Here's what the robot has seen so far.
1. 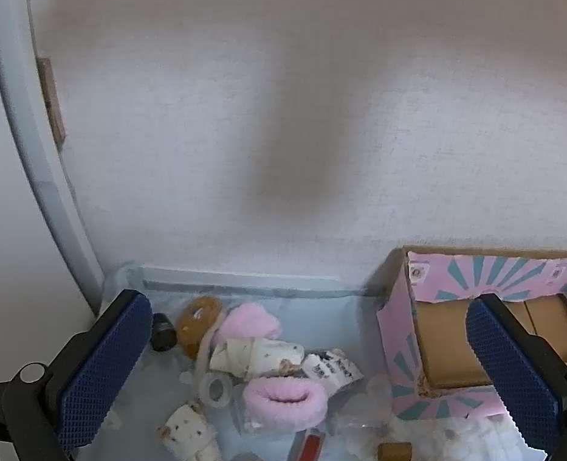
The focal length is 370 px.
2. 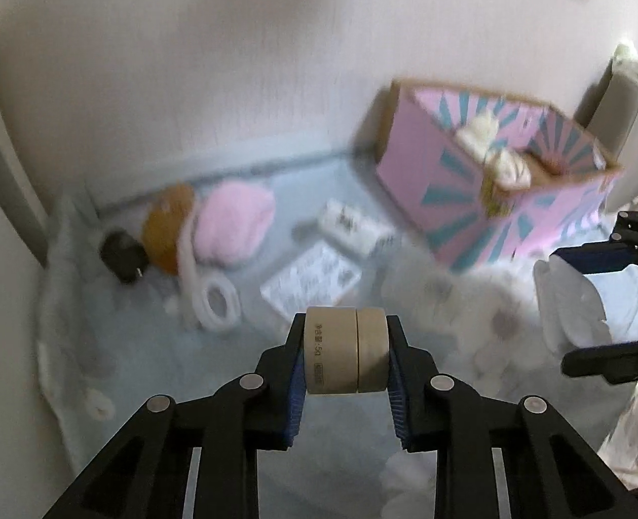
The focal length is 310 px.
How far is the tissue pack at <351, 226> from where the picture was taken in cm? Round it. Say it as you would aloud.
twenty-one centimetres

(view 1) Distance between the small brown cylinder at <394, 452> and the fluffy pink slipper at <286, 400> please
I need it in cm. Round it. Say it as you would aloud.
twelve centimetres

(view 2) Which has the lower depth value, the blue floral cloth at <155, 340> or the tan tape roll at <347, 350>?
the tan tape roll

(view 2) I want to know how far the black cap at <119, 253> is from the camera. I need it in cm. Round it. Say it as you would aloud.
nineteen centimetres

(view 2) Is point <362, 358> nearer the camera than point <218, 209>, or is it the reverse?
point <362, 358>

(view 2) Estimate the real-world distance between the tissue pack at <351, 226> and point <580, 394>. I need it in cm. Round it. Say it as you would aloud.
twenty-five centimetres

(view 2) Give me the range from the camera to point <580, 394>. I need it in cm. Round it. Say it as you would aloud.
eighteen centimetres

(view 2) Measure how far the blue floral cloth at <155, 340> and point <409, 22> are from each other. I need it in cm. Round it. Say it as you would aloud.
thirty-three centimetres

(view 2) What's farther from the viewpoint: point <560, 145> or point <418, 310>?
point <560, 145>

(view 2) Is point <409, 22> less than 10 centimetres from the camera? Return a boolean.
false

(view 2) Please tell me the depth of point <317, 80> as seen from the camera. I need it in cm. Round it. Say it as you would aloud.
twenty-four centimetres

